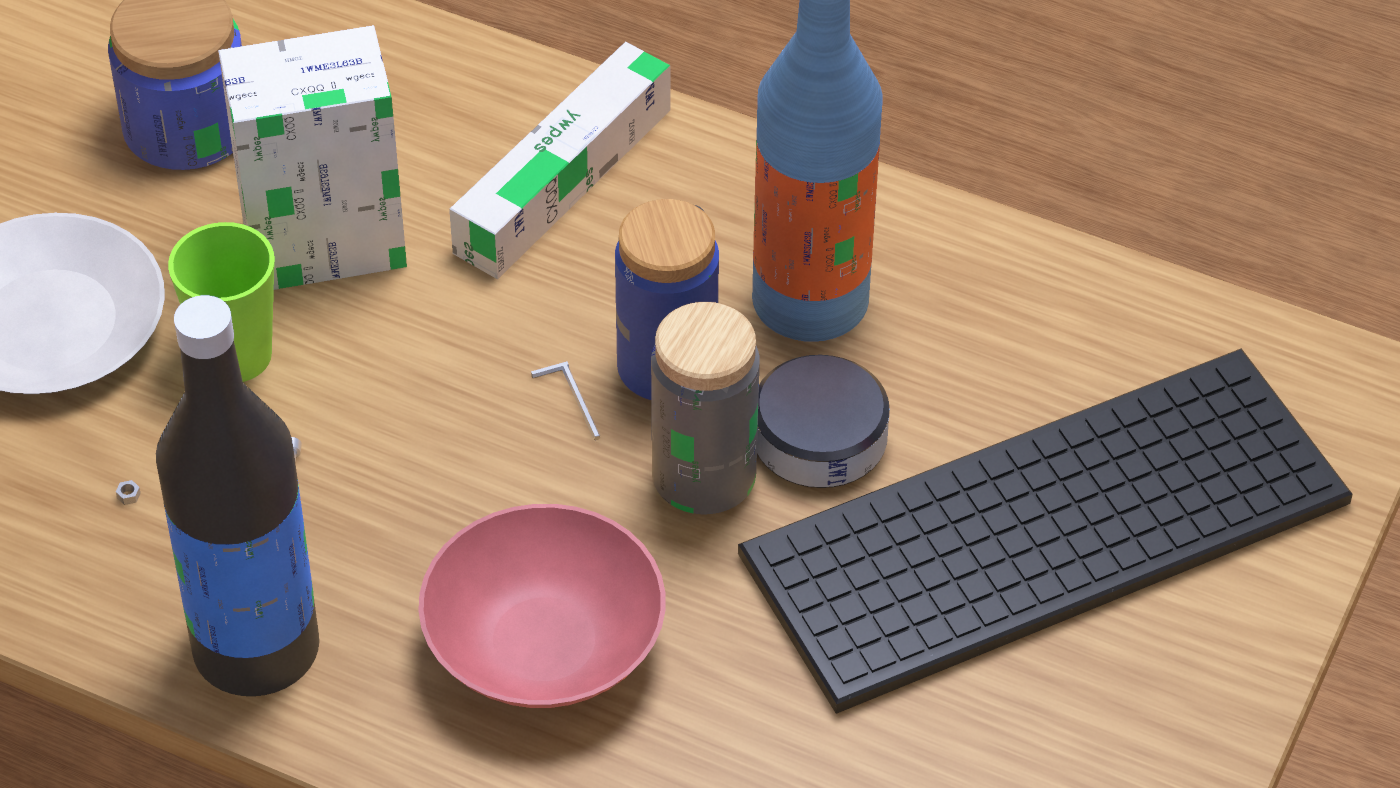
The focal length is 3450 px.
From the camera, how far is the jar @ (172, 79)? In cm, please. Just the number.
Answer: 224
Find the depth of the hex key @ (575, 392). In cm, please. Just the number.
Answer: 218
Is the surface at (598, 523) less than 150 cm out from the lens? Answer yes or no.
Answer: no
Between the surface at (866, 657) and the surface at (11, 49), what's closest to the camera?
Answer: surface at (866, 657)
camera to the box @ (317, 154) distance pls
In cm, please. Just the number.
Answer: 215
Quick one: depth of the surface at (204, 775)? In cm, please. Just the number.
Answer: 283
